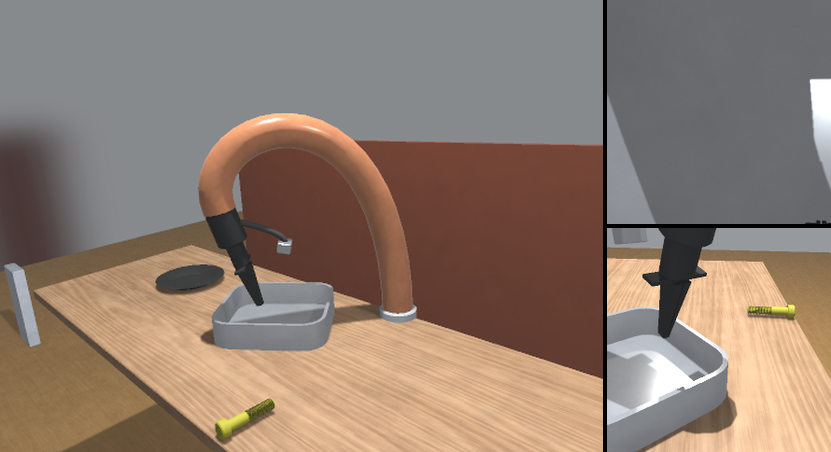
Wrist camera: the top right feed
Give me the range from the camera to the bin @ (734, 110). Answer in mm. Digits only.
209
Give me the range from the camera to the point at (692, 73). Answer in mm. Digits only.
211
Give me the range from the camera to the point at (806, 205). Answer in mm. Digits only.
209
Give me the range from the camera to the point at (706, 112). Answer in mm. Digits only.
213
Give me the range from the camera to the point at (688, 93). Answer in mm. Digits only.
214
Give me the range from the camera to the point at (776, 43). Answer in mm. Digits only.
198
